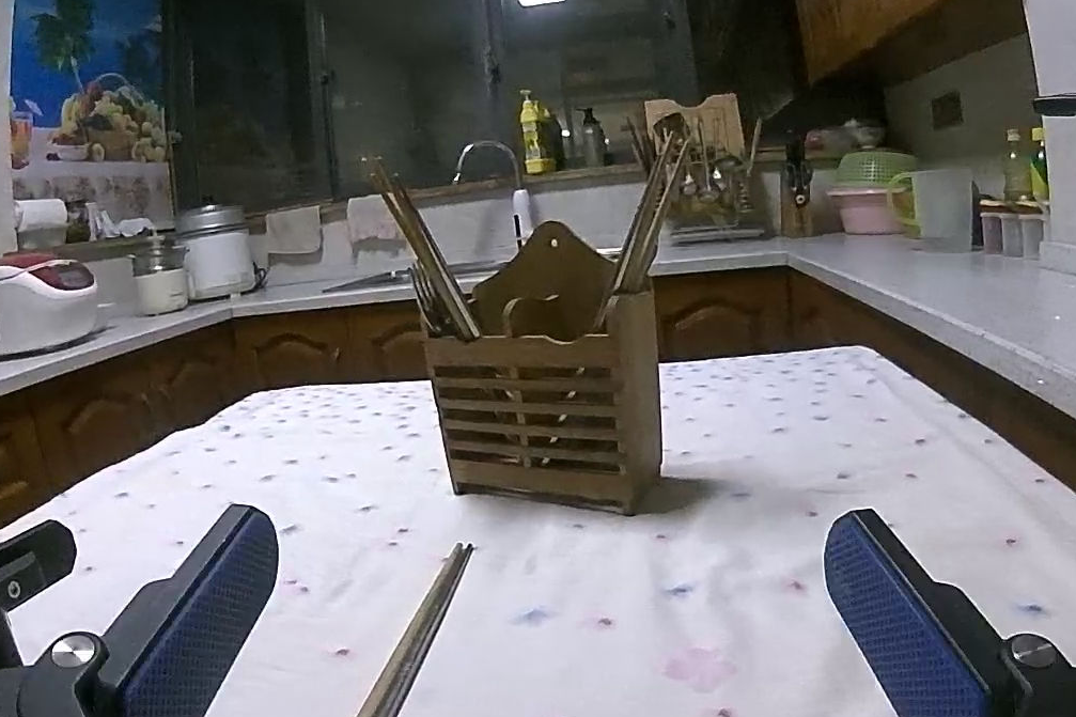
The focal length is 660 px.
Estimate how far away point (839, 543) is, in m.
0.103
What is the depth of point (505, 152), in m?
1.926
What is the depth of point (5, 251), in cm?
134.2
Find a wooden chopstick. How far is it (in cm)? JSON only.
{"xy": [381, 702], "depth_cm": 23.9}
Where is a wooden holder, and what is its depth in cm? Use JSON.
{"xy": [547, 418], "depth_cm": 41.8}
